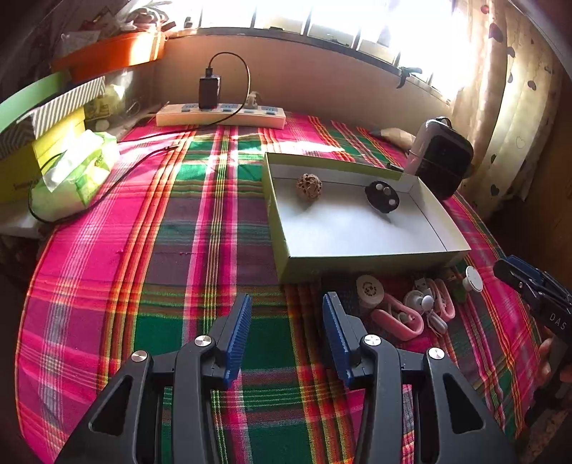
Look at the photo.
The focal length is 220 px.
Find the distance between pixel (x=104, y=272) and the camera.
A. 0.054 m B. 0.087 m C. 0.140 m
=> C
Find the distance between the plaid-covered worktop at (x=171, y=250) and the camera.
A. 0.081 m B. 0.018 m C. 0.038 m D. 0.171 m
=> D
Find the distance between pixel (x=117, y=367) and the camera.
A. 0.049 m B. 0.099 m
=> B
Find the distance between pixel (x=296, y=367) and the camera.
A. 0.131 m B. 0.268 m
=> A
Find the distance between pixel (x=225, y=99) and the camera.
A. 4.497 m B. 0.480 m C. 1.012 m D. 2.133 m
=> B
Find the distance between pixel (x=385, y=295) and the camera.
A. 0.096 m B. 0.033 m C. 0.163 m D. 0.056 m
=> C
